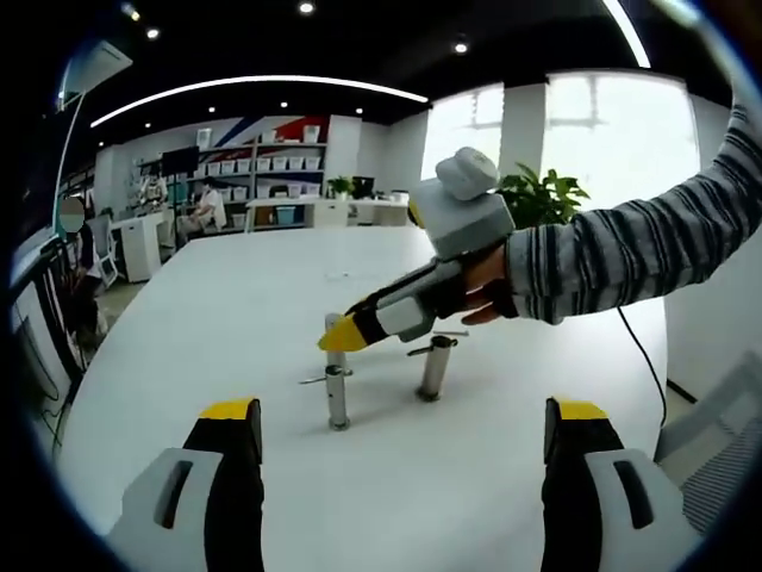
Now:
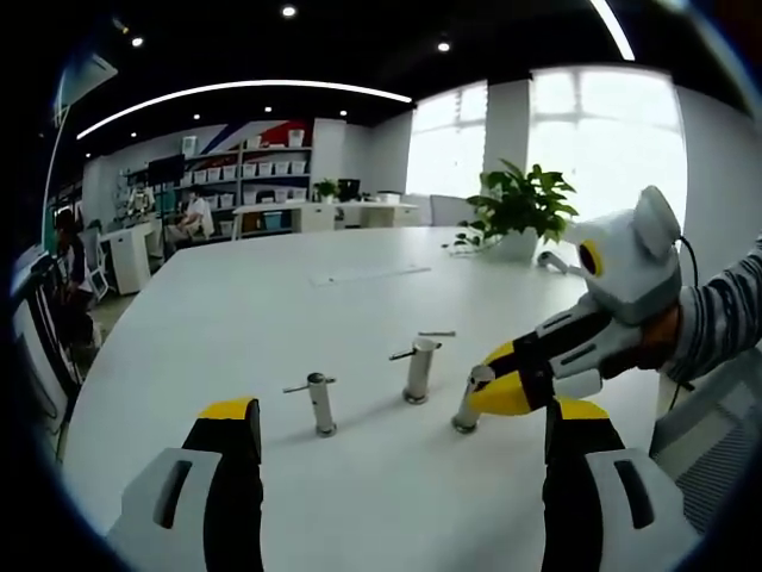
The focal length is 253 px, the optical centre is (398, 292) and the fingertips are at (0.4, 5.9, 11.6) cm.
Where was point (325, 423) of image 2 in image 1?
[339, 417]
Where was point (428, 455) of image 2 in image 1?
[437, 453]
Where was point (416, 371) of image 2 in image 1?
[432, 368]
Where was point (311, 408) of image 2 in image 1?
[326, 400]
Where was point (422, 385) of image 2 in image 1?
[437, 383]
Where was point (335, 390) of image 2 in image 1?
[350, 383]
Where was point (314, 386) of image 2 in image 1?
[332, 378]
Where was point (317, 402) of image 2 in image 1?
[333, 394]
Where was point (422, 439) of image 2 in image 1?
[433, 436]
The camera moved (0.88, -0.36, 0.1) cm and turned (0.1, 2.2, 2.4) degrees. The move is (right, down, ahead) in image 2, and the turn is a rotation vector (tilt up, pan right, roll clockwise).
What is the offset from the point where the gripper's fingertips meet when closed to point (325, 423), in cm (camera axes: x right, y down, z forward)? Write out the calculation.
Match in image 1: (339, 417)
Lens distortion: too large to triangulate
Depth by eye: about 17.8 cm
Right of the camera: about -5.8 cm
Down from the camera: about 10.6 cm
Offset = (right, down, depth) - fingertips = (-5.8, 10.6, 17.8) - (0.4, 5.9, 11.6) = (-6.2, 4.7, 6.2) cm
Between the fingers? no
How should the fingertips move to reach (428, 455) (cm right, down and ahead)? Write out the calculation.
Match in image 1: (437, 453)
Lens distortion: too large to triangulate
Depth by eye: about 17.3 cm
Right of the camera: about 2.4 cm
Down from the camera: about 13.3 cm
Offset = (right, down, depth) - fingertips = (2.4, 13.3, 17.3) - (0.4, 5.9, 11.6) = (2.0, 7.4, 5.7) cm
Between the fingers? no
